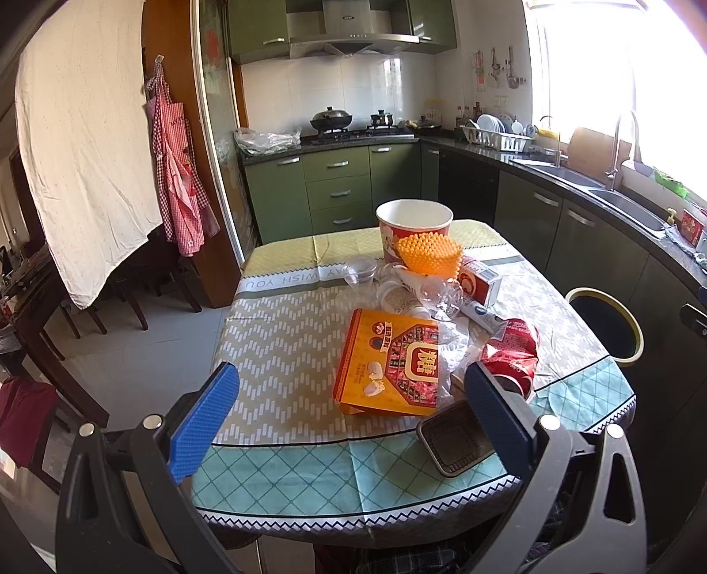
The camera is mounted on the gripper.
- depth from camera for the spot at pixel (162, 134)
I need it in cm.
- 89.0 cm
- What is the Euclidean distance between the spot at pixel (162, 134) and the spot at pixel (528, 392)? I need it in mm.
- 1509 mm
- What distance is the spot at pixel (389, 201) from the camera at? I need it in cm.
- 200.6 cm
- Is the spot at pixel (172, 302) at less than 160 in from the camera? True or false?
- True
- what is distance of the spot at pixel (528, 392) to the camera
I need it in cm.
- 21.1 cm
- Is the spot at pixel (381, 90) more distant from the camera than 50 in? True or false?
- True
